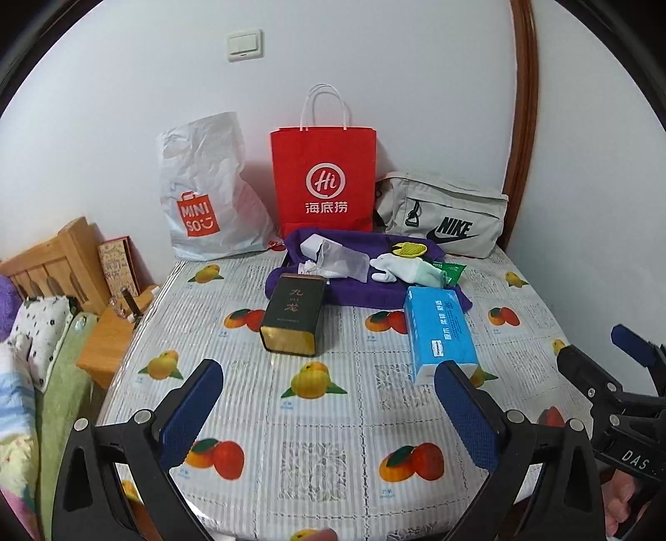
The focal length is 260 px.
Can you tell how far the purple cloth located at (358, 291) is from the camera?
About 17.3in from the camera.

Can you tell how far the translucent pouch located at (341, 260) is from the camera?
About 20.4in from the camera.

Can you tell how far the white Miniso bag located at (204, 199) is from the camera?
About 17.4in from the camera.

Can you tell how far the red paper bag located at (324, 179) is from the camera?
About 20.9in from the camera.

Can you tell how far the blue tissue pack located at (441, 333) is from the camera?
About 13.1in from the camera.

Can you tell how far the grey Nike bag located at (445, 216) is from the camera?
About 21.4in from the camera.

